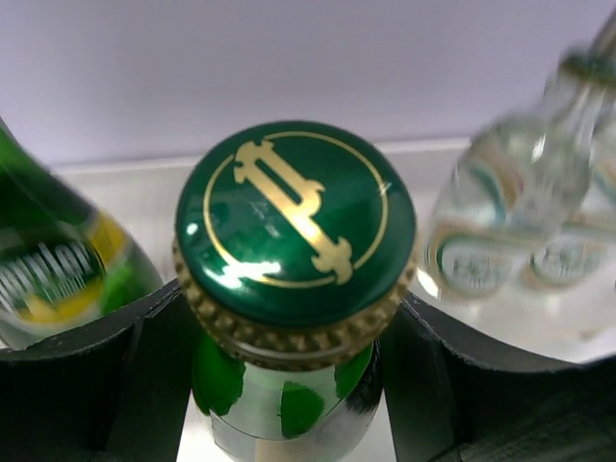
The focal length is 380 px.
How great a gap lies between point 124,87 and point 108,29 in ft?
0.170

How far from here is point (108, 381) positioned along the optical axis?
0.074 meters

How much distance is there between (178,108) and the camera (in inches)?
14.73

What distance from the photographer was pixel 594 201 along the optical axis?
0.201m

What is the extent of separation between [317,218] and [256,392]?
0.048 m

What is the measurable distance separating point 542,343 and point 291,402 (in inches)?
9.28

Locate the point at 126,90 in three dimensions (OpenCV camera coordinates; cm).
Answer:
(-16.9, -13.4, 35.0)

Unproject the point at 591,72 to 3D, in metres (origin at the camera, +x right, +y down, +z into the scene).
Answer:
(0.116, -0.066, 0.152)

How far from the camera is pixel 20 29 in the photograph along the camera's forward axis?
0.294 meters

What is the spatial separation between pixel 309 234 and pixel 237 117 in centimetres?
36.1

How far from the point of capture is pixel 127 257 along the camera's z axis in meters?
0.161

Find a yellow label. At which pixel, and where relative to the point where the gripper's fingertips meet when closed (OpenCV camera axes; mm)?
(59, 274), offset (-84, -3, -13)

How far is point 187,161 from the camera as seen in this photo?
0.418 meters

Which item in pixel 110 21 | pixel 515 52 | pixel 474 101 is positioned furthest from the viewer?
pixel 474 101

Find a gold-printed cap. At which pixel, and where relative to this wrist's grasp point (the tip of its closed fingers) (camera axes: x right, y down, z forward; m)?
[294,221], offset (0.004, -0.020, -0.084)

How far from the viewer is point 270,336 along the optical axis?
62 mm

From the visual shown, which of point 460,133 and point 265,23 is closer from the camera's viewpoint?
point 265,23

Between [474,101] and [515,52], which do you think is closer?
[515,52]

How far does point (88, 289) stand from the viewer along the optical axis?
0.471 ft
